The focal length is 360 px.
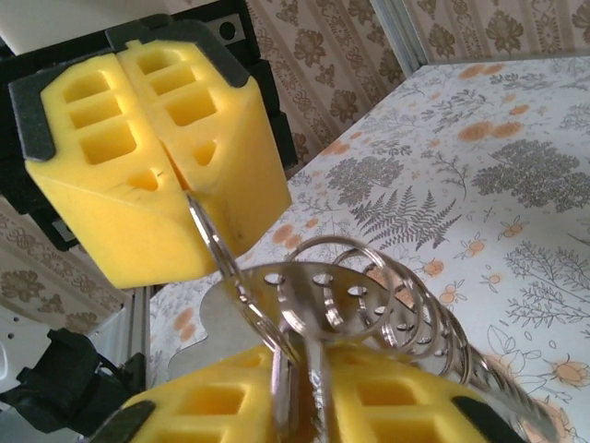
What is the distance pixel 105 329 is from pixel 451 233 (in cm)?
65.3

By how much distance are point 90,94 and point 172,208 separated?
1.97 inches

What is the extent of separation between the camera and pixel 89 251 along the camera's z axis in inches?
3.01

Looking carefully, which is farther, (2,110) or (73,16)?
(73,16)

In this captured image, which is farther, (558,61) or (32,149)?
(558,61)

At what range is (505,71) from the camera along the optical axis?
52.9 centimetres

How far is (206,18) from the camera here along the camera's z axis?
131 mm

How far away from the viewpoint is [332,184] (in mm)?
588

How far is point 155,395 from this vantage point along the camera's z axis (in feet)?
0.215

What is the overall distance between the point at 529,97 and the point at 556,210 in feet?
0.691

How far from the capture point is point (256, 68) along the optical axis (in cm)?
13.9

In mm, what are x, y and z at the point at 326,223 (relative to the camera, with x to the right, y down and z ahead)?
(42, 4, 516)

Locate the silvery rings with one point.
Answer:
(429, 318)

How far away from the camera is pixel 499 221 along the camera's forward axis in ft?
1.140

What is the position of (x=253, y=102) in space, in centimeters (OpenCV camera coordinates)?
(-1.0, -2.6, 7.9)

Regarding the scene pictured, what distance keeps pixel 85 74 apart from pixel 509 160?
424 millimetres

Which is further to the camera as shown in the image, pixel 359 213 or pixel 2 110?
pixel 359 213

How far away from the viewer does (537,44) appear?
53.9cm
